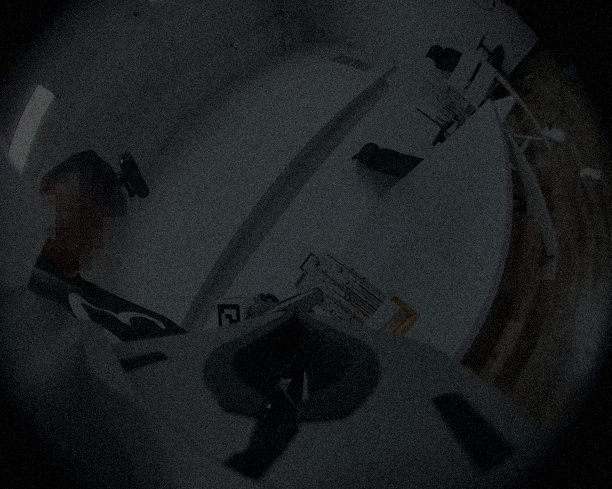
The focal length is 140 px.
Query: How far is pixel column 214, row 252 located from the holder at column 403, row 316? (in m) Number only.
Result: 1.152
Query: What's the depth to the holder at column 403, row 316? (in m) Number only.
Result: 0.181
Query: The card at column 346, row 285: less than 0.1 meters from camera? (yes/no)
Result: No.
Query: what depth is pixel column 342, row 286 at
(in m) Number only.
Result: 0.224
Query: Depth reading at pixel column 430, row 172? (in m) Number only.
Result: 0.424
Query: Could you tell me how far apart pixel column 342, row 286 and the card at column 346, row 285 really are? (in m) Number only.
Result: 0.006
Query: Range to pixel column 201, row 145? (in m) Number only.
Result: 1.064
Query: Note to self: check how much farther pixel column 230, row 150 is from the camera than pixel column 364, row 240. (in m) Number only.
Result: 0.261
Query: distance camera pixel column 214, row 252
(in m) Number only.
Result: 0.991
